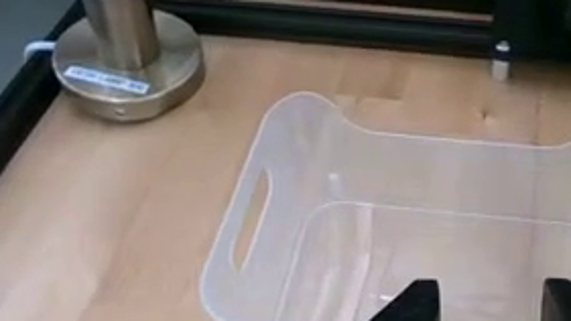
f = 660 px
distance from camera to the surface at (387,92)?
18.0 in
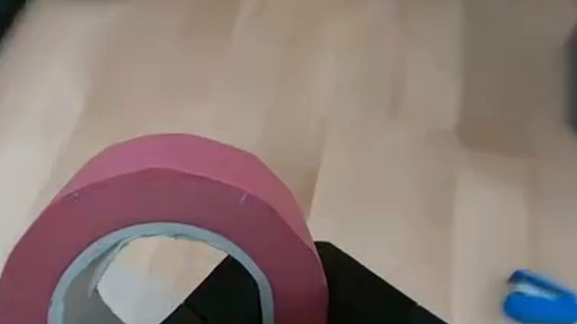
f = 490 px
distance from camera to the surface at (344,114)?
14.8 in
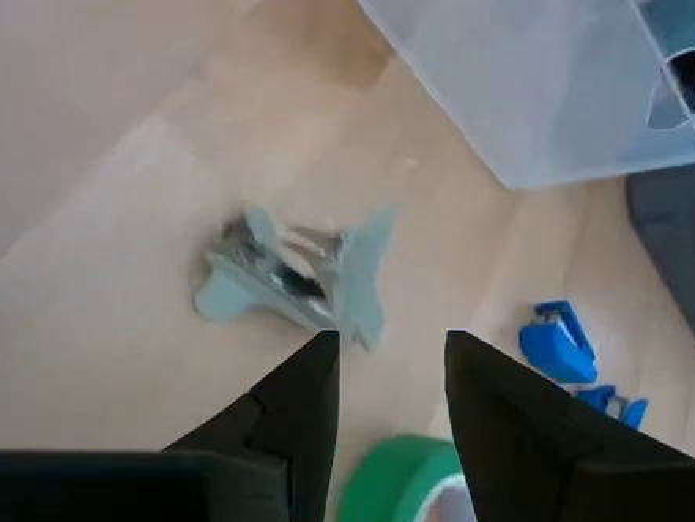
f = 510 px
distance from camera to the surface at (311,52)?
7.0 in
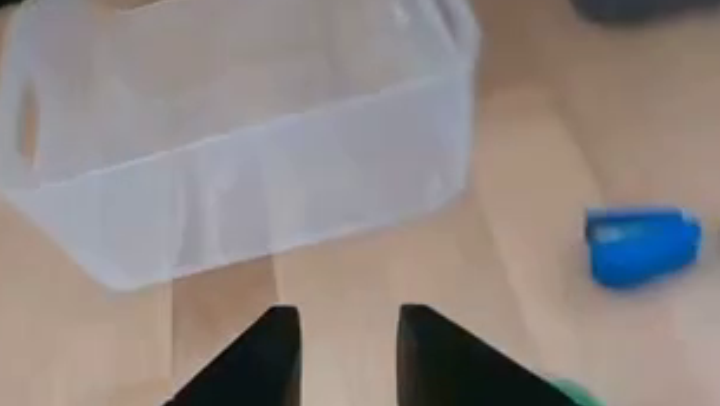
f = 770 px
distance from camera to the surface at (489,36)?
15.8 in
